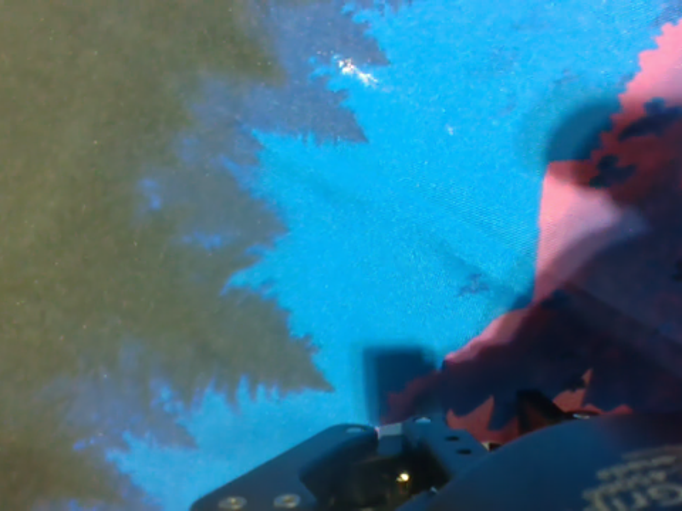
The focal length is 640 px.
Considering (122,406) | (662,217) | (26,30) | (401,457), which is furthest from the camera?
(122,406)

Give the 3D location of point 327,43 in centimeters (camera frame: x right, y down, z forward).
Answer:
(-0.4, -6.7, 20.4)

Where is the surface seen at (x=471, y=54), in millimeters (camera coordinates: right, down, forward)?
(40, -62, 197)

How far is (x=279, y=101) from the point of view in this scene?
21.1 cm

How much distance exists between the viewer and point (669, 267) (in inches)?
7.92

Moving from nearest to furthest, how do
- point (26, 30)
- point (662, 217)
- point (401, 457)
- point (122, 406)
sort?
point (401, 457), point (662, 217), point (26, 30), point (122, 406)

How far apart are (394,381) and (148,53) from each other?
0.138 metres

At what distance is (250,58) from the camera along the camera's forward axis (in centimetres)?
21.0

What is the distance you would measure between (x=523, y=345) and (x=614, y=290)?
1.36 inches

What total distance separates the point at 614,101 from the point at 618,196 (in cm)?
2.9

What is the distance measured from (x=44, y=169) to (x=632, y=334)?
0.682 ft

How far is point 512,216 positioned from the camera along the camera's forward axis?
0.206 m

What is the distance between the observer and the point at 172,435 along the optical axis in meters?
0.245

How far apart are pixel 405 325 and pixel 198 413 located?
8.5 centimetres

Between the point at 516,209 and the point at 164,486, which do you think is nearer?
the point at 516,209

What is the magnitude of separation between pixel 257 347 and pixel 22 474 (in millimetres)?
113

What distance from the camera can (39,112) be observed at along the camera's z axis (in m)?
0.226

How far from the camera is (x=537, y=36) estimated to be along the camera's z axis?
19.3 cm

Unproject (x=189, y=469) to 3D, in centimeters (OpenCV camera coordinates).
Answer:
(-5.7, 8.1, 24.7)

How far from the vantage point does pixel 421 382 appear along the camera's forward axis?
0.224 m

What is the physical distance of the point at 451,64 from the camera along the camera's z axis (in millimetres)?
199

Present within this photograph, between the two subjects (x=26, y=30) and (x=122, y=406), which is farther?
(x=122, y=406)

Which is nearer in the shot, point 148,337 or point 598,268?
point 598,268
